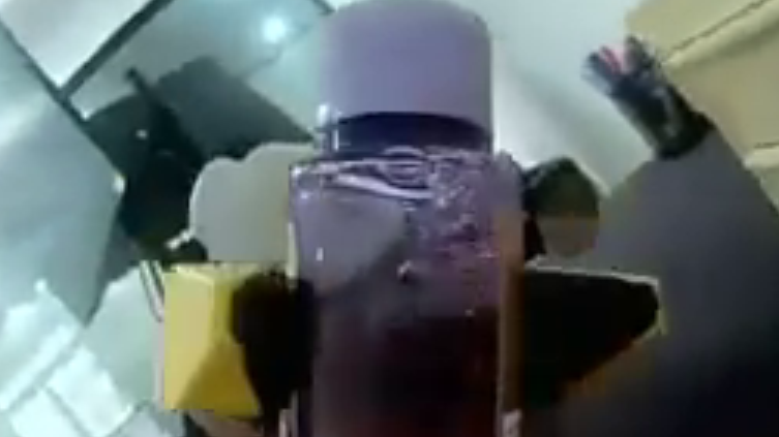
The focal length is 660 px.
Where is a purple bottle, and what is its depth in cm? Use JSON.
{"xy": [401, 209], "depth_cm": 8.9}
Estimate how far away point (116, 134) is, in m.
1.249
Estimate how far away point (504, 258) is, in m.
0.089
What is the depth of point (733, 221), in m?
0.391
